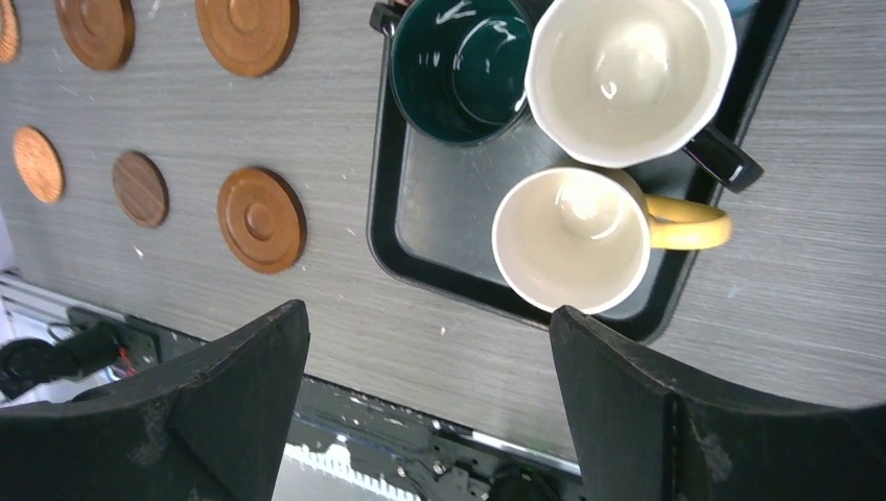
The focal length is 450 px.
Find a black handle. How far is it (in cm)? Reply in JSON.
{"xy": [712, 150], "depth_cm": 20.0}
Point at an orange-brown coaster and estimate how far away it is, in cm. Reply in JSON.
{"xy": [248, 26], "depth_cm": 39.2}
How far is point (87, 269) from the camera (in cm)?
64.0
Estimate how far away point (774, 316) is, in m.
0.297
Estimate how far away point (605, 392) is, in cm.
10.0
